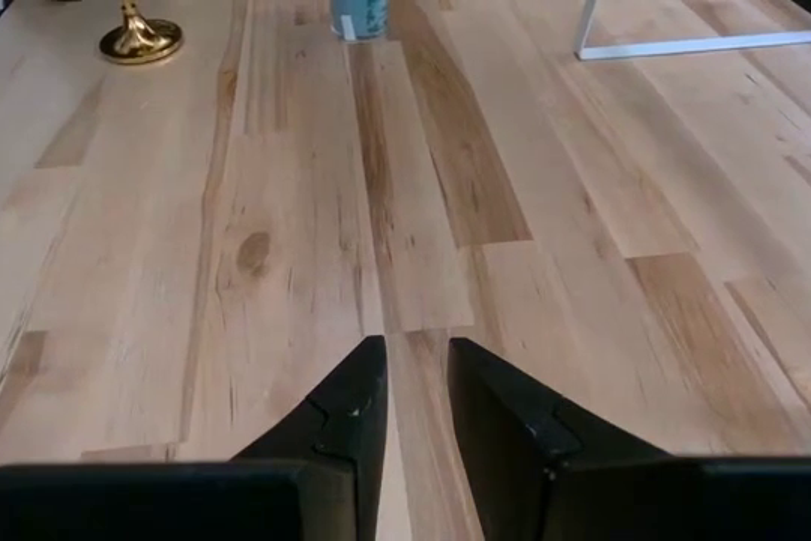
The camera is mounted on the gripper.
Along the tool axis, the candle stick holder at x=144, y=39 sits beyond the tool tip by 35.0cm.
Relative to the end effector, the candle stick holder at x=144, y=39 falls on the left.
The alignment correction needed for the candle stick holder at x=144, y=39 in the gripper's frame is 20.7cm to the left and 9.9cm up.
